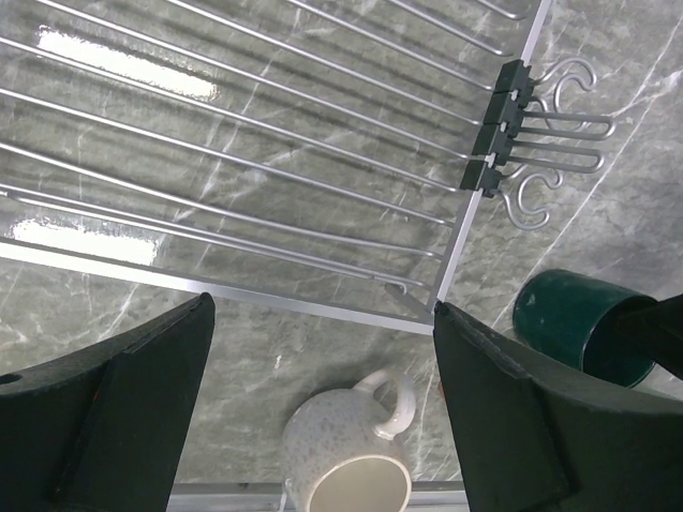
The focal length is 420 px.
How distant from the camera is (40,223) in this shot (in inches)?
10.36

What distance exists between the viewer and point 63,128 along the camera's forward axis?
0.831ft

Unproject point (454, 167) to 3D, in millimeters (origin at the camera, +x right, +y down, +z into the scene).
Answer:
(90, -71, 338)

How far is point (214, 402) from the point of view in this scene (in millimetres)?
331

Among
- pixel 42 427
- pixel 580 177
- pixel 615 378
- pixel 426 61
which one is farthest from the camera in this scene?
pixel 580 177

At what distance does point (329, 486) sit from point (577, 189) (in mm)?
326

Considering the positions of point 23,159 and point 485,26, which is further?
point 485,26

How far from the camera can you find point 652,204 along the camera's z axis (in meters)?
0.41

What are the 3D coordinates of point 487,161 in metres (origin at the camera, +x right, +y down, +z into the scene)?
(0.093, -0.060, 0.267)

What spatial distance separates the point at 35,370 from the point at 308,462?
0.24 metres

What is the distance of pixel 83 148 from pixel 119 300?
0.10 m

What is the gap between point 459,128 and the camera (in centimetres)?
33.0

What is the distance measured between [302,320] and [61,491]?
10.35 inches

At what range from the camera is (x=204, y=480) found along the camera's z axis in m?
0.35

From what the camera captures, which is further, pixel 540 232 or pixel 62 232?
pixel 540 232

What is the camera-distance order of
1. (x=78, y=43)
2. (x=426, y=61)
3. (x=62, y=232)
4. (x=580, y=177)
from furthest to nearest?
1. (x=580, y=177)
2. (x=426, y=61)
3. (x=62, y=232)
4. (x=78, y=43)

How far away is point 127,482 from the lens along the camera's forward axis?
0.299ft

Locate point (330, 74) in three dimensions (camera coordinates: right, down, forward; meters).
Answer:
(-0.007, -0.126, 0.291)

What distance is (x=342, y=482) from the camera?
11.29 inches

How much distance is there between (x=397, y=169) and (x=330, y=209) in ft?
0.19

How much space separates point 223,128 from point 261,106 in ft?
0.10

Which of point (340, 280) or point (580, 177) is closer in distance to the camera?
point (340, 280)

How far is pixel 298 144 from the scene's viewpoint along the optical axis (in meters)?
0.30
